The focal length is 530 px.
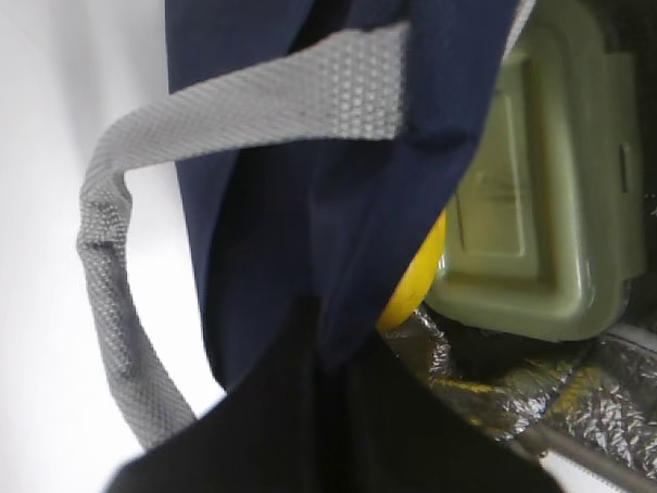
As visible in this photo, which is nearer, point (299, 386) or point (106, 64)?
point (299, 386)

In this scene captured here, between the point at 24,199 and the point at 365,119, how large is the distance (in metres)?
0.223

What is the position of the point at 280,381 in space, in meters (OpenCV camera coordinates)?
(-0.007, 0.021, 0.082)

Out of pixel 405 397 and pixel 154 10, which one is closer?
pixel 405 397

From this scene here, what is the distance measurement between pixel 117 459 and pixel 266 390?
0.814 ft

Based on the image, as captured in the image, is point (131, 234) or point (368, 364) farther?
point (131, 234)

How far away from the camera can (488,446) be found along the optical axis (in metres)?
0.066

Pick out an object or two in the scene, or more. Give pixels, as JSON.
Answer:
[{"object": "lunch box", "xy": [544, 192]}]

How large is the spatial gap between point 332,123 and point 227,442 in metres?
0.055

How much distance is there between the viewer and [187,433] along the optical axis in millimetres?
67

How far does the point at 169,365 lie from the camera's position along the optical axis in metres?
0.281

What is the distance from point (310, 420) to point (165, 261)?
21.8cm

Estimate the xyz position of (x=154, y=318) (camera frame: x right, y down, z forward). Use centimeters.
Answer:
(-9.0, 3.7, 27.7)

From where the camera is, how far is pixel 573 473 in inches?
14.01

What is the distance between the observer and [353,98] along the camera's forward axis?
0.091m

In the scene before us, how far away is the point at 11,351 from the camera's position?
26.5cm

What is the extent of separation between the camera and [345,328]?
0.327 ft

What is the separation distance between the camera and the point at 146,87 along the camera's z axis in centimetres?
25.9
